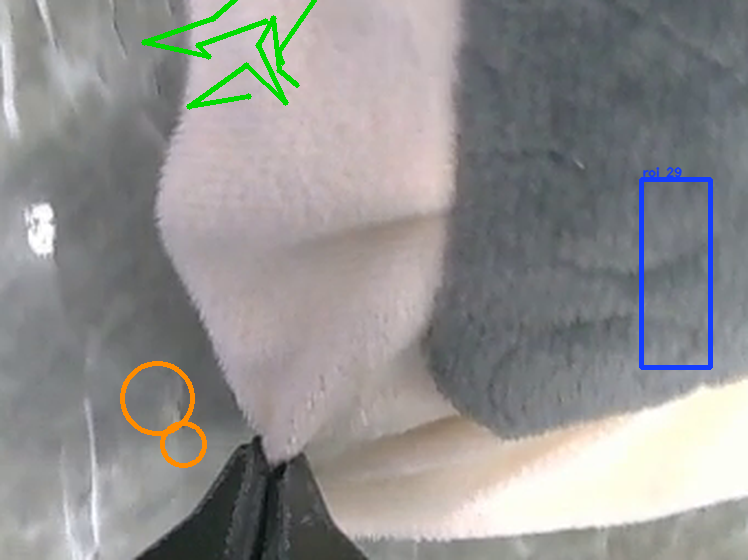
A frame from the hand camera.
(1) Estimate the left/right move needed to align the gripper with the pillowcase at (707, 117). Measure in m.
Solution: 0.067m to the right, approximately.
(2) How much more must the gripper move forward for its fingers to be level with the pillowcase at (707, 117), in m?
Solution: Close to 0.033m.
